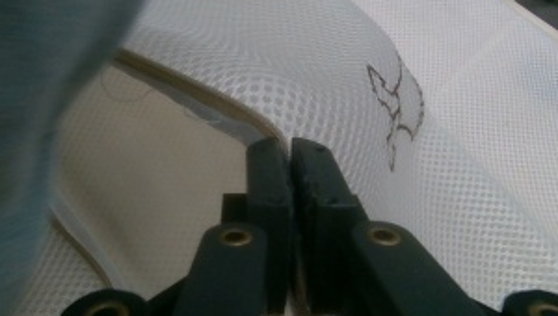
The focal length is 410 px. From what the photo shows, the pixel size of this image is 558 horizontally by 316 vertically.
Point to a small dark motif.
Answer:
(393, 106)

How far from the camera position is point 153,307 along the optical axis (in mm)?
61

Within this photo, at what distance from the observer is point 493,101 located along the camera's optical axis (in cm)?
30.9

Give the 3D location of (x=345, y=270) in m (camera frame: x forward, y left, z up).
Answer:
(0.075, -0.012, -0.020)

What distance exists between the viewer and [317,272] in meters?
0.079

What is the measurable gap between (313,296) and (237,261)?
0.023m

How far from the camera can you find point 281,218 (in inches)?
3.07

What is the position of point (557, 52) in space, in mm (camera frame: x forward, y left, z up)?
(346, -228, 87)

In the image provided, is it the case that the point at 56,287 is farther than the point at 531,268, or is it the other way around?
the point at 531,268

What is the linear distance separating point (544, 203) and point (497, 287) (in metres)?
0.076

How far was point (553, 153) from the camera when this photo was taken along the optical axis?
297 mm

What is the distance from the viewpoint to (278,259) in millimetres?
79

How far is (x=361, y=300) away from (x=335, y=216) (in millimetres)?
16

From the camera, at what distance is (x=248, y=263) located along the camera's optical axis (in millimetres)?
64

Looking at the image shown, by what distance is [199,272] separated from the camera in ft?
0.202

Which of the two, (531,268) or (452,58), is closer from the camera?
(531,268)

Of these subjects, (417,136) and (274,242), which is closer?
(274,242)

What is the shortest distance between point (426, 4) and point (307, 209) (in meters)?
0.324
